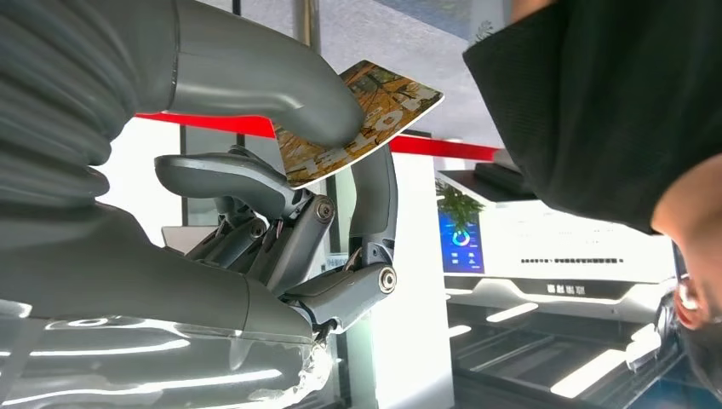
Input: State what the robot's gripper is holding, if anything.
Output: The gripper is holding a thin card with a brown and yellow printed pattern.
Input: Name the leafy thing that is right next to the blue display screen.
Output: A green plant
Input: Can you tell how far the person at x=597, y=94 is from the camera (centimeters)? Answer in JSON.
Output: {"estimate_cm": 49.2}
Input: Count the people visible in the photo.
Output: There is one person, partly in view.
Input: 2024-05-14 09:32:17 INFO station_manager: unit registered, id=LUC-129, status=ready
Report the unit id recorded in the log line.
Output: The unit id is LUC-129.
